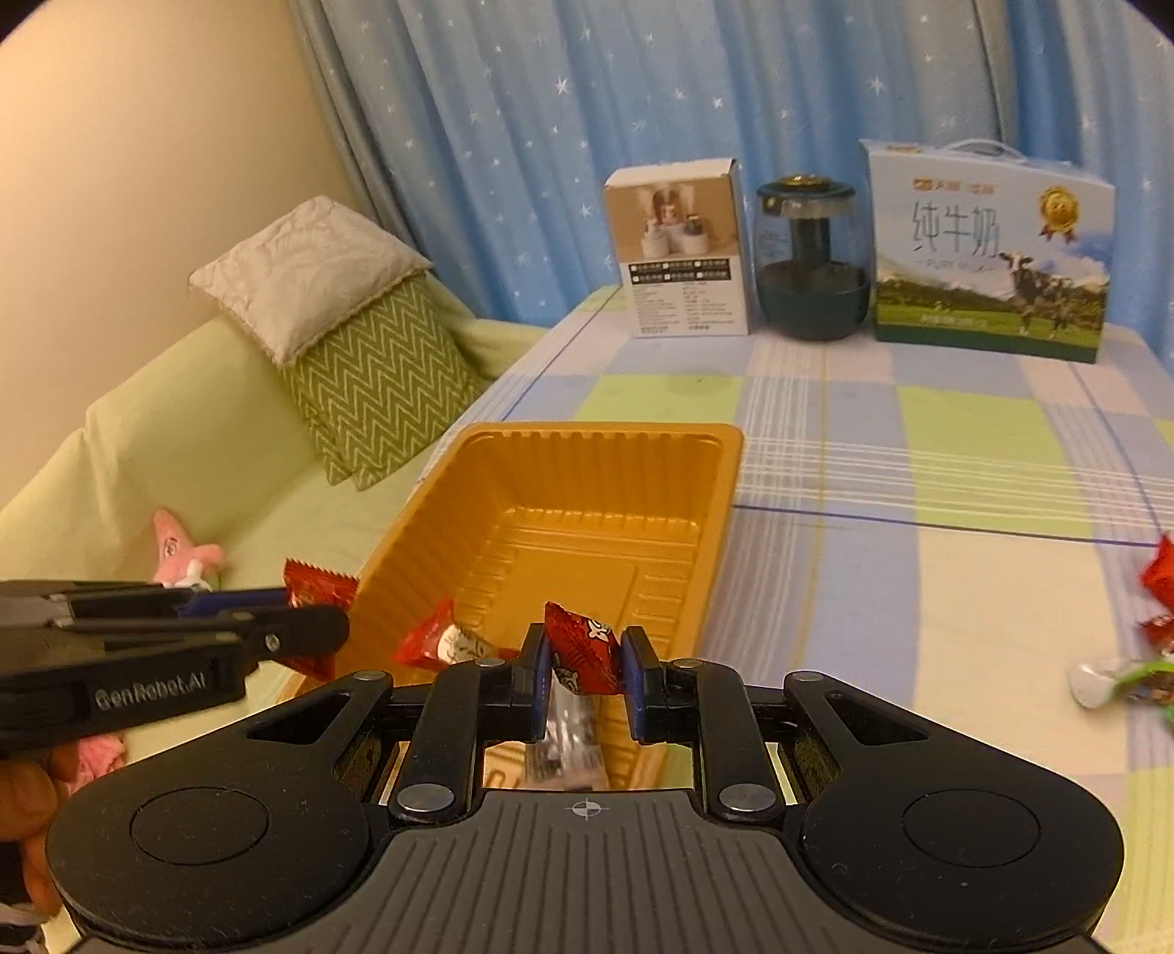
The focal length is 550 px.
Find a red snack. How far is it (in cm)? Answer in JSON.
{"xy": [585, 647], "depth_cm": 13.2}
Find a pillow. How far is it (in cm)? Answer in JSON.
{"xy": [291, 282], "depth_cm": 98.2}
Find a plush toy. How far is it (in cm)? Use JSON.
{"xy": [185, 561], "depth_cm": 97.6}
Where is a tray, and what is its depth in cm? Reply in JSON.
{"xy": [605, 521], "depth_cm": 40.5}
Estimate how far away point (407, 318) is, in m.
1.15
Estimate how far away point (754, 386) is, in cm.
48.8
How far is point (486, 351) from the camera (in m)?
1.25
